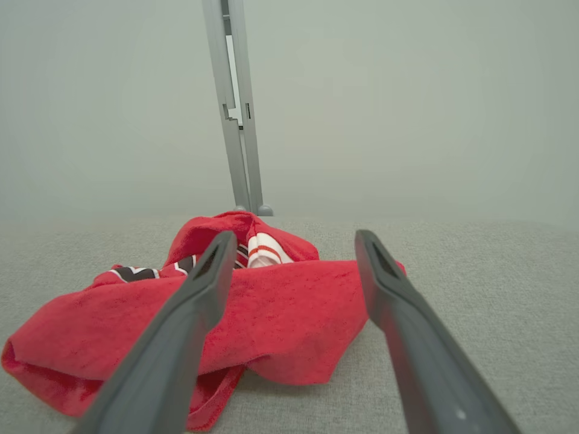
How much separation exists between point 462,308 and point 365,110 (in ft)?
1.665

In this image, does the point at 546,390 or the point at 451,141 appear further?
the point at 451,141

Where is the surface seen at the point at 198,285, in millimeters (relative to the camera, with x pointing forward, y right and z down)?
(82, -25, 19)

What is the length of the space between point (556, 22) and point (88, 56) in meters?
0.991

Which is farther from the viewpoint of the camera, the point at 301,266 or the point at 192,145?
the point at 192,145

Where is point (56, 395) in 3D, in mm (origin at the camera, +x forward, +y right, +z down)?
(188, -154, 118)

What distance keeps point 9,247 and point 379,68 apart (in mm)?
731

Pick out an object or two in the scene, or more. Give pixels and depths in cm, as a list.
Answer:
- garment (272, 307): 19.6 cm

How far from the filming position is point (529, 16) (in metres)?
0.556

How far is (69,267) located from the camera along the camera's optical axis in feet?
1.181

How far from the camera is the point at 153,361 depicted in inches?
2.37

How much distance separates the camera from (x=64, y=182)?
0.829m

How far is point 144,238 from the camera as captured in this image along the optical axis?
417mm

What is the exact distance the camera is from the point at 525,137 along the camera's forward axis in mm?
656

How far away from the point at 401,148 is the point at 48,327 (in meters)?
0.700

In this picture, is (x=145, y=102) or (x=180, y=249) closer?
(x=180, y=249)

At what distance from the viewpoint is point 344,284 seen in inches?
8.43

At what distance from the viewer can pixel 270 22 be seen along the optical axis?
0.608 m
